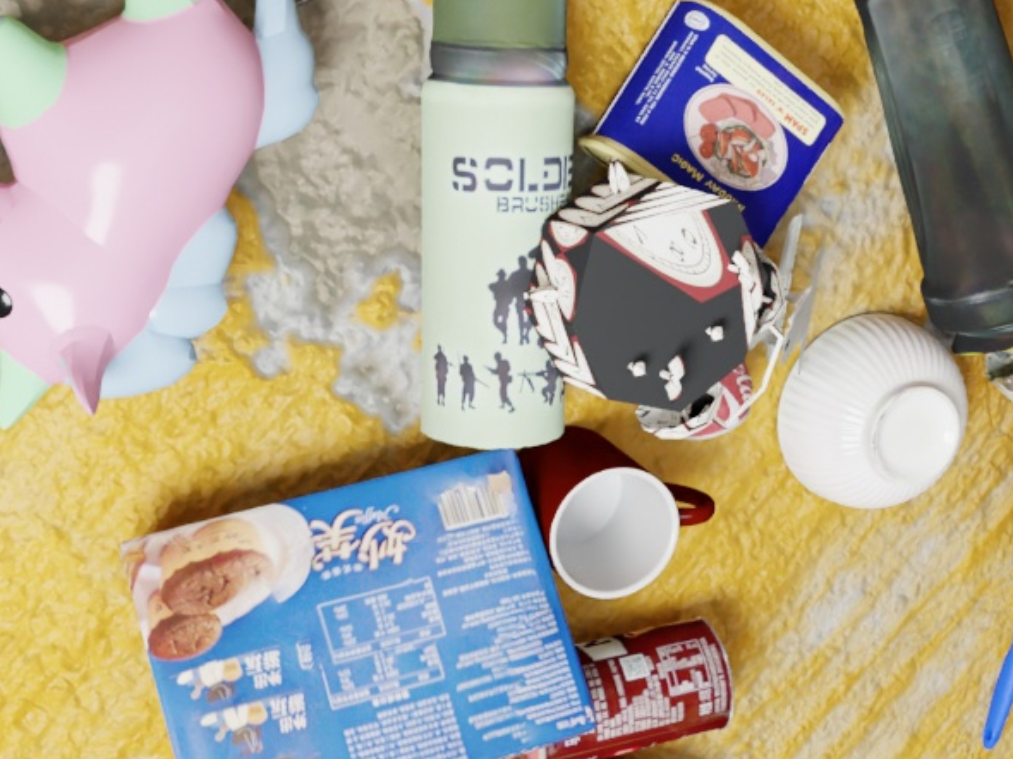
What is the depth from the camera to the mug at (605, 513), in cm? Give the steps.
Edge pixels: (518, 454), (677, 543)
Real size across the view ≈ 10.0 cm
Apparent size = √((677 - 518)² + (543 - 454)²) = 182 px
Focal length ≈ 1580 px
Distance = focal length × real size / apparent size = 1580 × 10.0 / 182 = 86.8 cm
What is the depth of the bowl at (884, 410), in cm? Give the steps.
Edge pixels: (874, 312), (874, 509)
Real size across the view ≈ 11.5 cm
Apparent size = 509 - 312 = 197 px
Distance = focal length × real size / apparent size = 1580 × 11.5 / 197 = 92.2 cm
